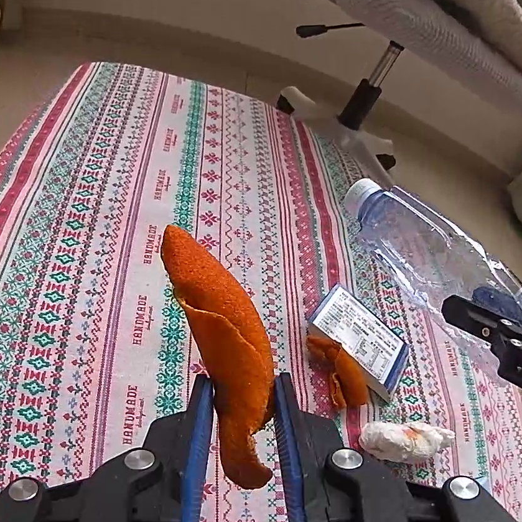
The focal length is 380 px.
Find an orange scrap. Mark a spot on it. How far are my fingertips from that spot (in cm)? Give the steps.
Where the fingertips would meet: at (242, 393), depth: about 13.1 cm
Orange scrap: at (228, 331), depth: about 10.8 cm
Ahead = object depth - fingertip depth = 10.8 - 13.1 = -2.3 cm
Right of the fingertips: about -0.4 cm
Down from the fingertips: about -2.4 cm
Distance = sqrt(ahead^2 + right^2 + down^2) = sqrt((-2.3)^2 + (-0.4)^2 + (-2.4)^2) = 3.3 cm
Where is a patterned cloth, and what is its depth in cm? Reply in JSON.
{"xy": [41, 348], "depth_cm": 24.1}
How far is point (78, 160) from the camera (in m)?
0.336
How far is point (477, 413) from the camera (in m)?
0.339
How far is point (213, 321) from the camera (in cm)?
10.8
